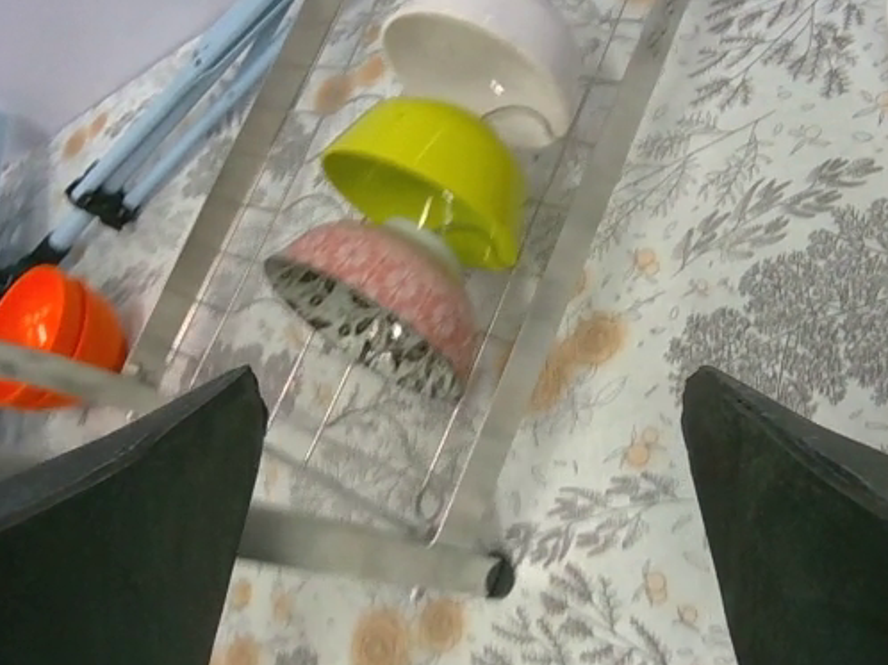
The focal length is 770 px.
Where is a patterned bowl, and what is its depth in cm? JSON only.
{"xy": [364, 277], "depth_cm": 32.8}
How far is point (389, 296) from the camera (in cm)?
32.7
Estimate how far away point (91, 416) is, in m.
0.636
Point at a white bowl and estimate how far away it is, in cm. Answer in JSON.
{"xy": [480, 45], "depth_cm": 37.6}
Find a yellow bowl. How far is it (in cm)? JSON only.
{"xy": [421, 166], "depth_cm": 34.5}
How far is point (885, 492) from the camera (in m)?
0.084
